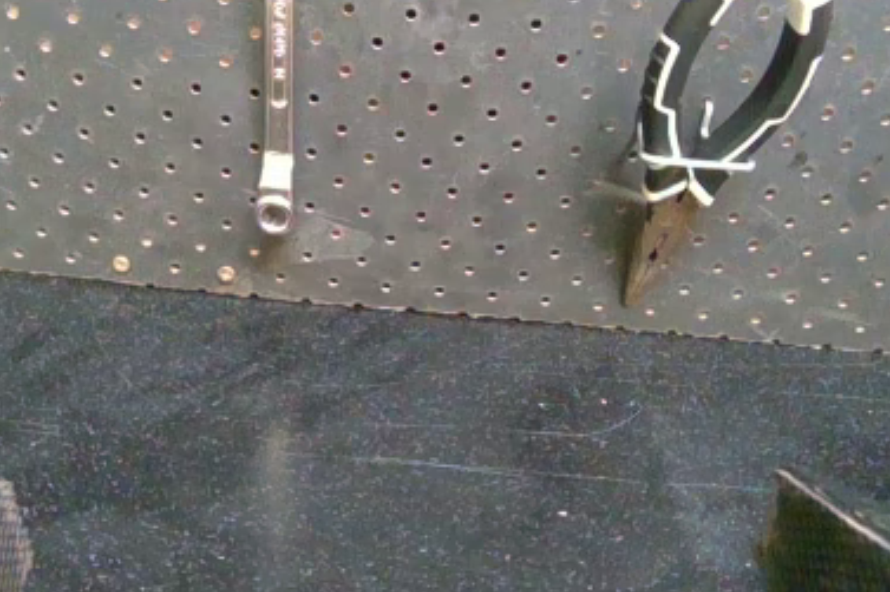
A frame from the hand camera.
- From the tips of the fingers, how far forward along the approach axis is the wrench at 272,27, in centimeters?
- 25.0 centimeters.
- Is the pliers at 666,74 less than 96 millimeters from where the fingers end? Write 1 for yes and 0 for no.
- 0
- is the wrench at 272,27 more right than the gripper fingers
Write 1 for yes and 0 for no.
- 0
